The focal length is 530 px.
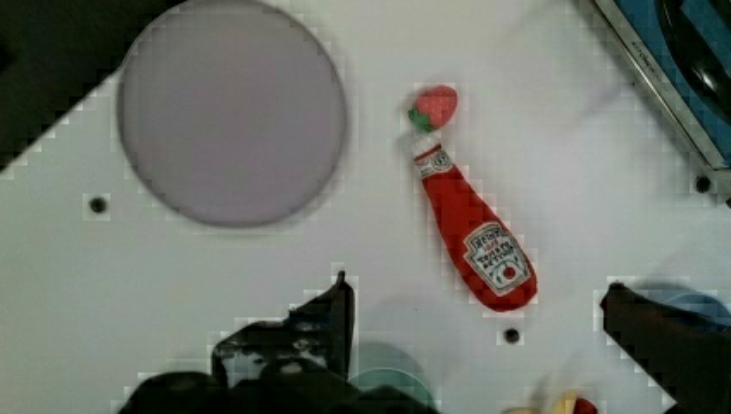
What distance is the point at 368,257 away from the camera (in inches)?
21.07

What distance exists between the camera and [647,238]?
1.788 feet

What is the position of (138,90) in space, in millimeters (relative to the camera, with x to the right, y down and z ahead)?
(-219, -103, 496)

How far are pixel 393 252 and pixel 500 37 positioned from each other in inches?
9.62

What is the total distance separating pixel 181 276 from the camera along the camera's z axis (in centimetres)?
52.6

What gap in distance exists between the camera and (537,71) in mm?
545

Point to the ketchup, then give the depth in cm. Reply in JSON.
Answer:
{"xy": [474, 233], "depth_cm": 51.1}

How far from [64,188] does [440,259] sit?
378mm

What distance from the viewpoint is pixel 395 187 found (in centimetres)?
53.6

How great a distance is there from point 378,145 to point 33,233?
0.35 m

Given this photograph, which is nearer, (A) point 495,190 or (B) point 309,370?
(B) point 309,370

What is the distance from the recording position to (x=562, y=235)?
54.4 centimetres

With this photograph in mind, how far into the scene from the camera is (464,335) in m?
0.54

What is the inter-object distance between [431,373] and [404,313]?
6.7 cm

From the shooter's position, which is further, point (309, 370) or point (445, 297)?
point (445, 297)

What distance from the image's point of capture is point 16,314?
0.53 m

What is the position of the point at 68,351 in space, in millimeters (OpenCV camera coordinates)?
(-301, 147, 524)
